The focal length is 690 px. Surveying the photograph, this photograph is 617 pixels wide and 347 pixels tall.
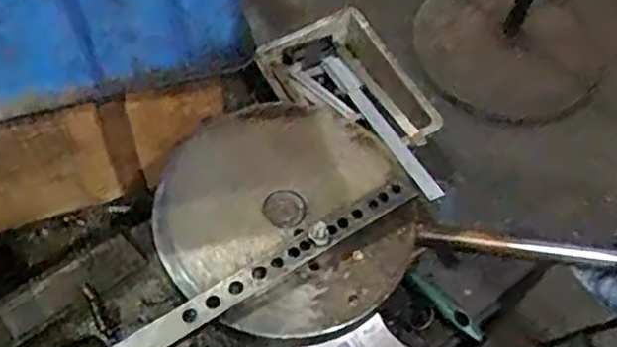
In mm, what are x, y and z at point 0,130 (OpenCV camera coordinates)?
(-237, -33, 520)

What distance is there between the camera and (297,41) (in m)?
0.73

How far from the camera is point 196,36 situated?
488mm

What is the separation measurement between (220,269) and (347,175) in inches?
4.68

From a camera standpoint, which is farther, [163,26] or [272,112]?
[272,112]

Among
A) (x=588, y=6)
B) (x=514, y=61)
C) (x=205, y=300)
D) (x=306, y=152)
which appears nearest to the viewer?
(x=205, y=300)

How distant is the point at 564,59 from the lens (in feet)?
5.13

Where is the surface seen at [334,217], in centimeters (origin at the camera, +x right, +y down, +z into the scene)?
(1.9, 3.2, 49.9)

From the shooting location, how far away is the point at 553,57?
62.81 inches

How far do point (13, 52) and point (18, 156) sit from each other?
130mm

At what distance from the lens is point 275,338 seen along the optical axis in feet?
1.50

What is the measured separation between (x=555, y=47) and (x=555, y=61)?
1.80 inches

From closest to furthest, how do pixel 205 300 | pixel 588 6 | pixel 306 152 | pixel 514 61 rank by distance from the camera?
1. pixel 205 300
2. pixel 306 152
3. pixel 588 6
4. pixel 514 61

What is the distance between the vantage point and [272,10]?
1516 mm

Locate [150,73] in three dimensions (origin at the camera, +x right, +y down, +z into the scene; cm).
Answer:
(-11.7, -7.4, 50.5)

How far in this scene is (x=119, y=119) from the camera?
548 mm

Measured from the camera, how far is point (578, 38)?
1487 millimetres

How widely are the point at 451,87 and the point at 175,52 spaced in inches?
46.76

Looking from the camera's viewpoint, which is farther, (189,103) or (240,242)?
(189,103)

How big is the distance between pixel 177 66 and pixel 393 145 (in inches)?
9.11

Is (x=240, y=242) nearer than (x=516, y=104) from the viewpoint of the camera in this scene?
Yes

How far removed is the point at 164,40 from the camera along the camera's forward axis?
0.48 m

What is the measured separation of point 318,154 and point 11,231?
31.4 centimetres
